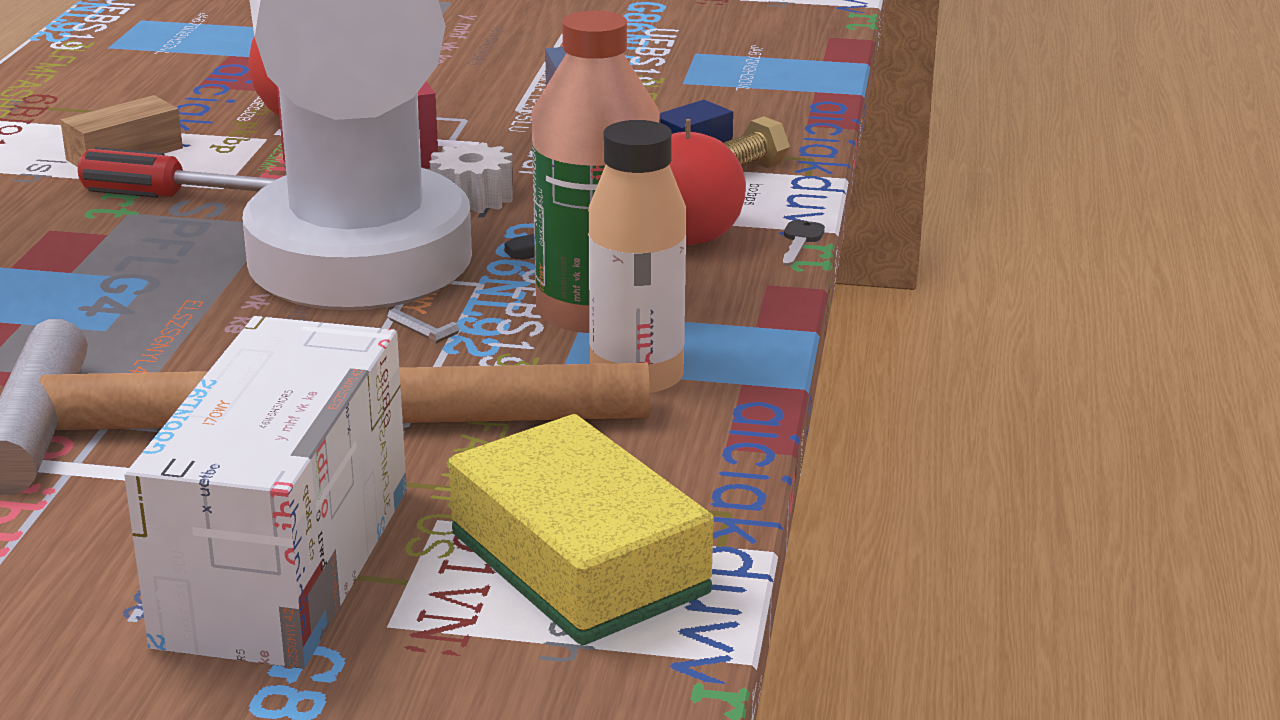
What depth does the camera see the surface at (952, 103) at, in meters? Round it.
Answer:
3.41 metres
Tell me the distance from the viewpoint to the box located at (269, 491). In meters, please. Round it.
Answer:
0.69 metres
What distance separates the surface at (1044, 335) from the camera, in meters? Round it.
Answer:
2.66 metres
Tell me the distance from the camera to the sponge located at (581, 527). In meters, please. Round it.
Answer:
0.75 metres
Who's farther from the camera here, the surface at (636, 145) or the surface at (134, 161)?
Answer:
the surface at (134, 161)
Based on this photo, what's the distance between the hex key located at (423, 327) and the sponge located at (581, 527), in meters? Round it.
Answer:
0.24 metres
